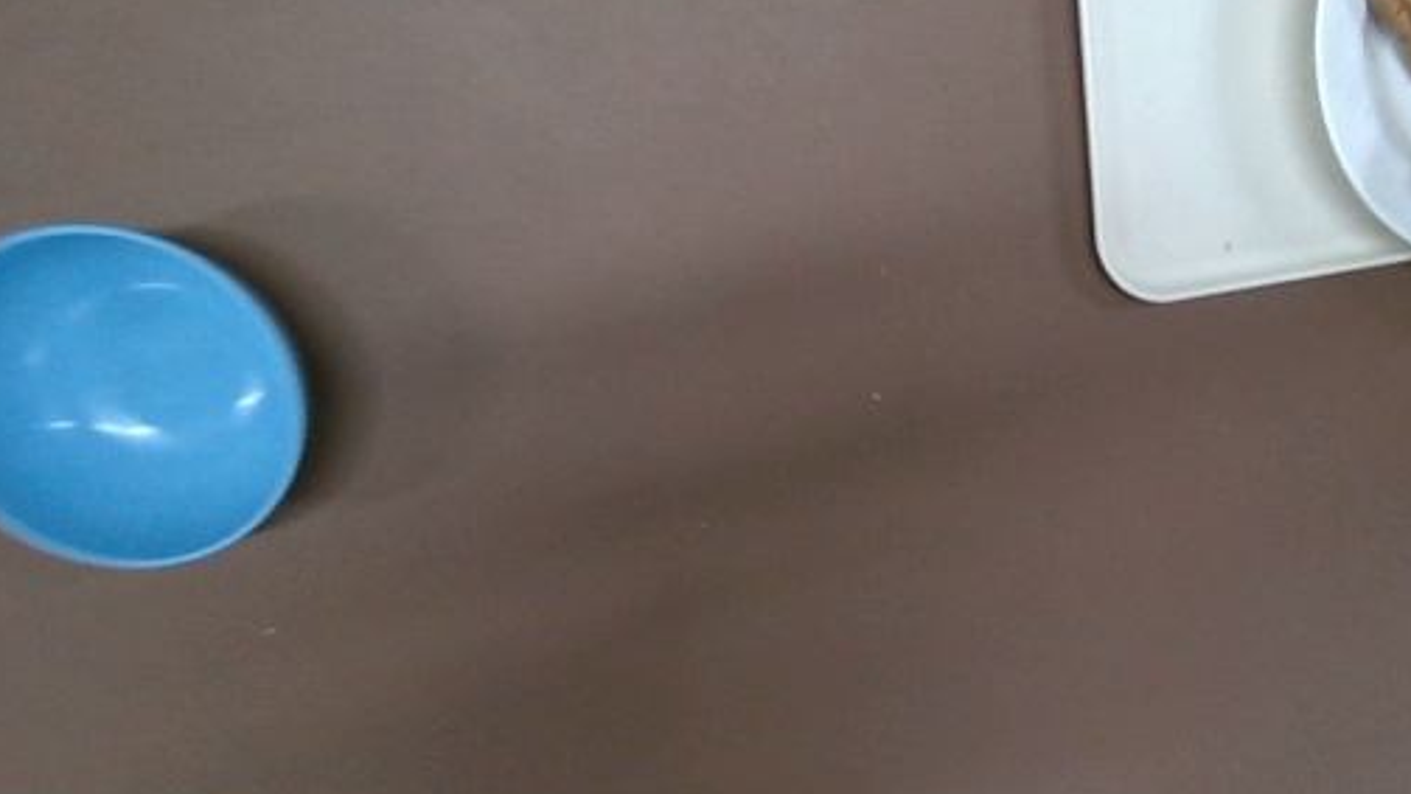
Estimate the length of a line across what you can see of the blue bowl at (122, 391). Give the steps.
Real size: about 13.5 cm
Edges: (122, 231), (122, 565)
Size in the image = 565 - 231 = 334 px
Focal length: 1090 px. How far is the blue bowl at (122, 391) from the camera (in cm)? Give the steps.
Distance from the camera = focal length * real size / size in the image = 1090 * 13.5 / 334 = 44.1 cm
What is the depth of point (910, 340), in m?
0.505
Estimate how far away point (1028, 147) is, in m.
0.486
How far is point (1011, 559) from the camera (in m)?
0.544
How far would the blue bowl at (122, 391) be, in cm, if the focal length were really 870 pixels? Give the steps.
Distance from the camera = focal length * real size / size in the image = 870 * 13.5 / 334 = 35.2 cm
